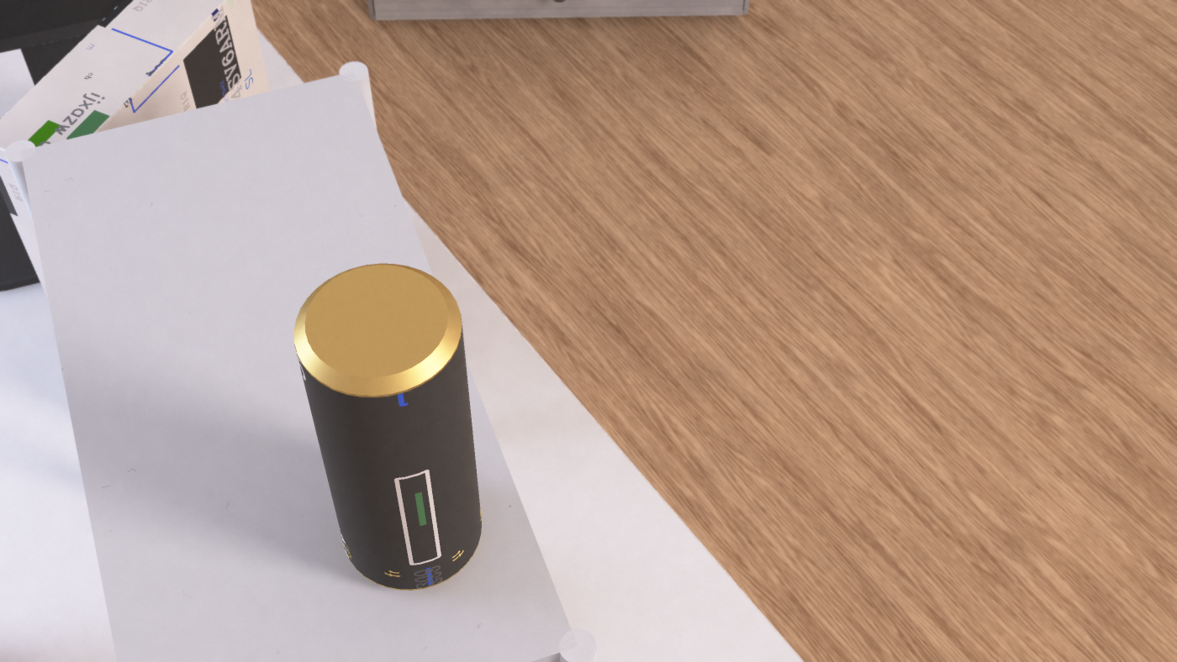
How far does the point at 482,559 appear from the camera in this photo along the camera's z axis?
58.1 centimetres

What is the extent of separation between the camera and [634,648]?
0.919 metres

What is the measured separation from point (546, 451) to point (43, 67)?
1.443 feet

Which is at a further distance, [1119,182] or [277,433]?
[1119,182]

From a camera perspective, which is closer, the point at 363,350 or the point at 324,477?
the point at 363,350

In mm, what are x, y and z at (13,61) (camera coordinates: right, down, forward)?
(-463, -217, 1229)

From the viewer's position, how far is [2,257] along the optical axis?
109.1cm

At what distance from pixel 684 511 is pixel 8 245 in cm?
83.6

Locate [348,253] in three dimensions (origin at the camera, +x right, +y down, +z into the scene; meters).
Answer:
(-0.106, -0.034, 0.674)

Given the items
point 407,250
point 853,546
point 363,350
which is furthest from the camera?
point 853,546

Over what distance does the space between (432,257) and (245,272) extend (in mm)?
442

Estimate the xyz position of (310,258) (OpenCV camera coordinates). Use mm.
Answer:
(-122, -32, 672)

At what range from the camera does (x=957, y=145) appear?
2041mm

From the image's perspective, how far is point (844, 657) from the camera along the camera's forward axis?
5.214 feet

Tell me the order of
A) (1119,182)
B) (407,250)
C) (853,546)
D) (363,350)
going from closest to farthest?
(363,350) → (407,250) → (853,546) → (1119,182)

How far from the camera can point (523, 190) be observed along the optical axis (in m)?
1.988

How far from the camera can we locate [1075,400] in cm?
179.0

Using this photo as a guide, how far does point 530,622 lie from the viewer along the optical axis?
565mm

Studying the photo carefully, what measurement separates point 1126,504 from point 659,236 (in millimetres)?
643

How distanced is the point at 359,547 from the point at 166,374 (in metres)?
0.136

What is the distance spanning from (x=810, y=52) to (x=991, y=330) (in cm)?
52.3

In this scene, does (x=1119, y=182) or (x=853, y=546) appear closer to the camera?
(x=853, y=546)

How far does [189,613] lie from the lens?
56.7 cm
